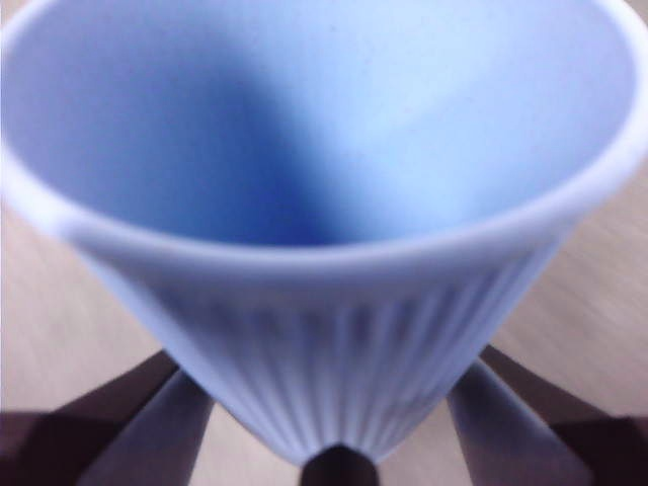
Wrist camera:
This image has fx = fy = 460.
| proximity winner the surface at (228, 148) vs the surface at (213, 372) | The surface at (213, 372) |
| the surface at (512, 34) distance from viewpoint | 8.7 cm |
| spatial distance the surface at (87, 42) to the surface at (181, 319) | 5.2 cm |
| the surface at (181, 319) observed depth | 7.8 cm |
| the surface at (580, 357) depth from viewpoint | 22.0 cm |
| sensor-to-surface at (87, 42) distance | 8.2 cm |
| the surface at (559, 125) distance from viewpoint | 8.1 cm |
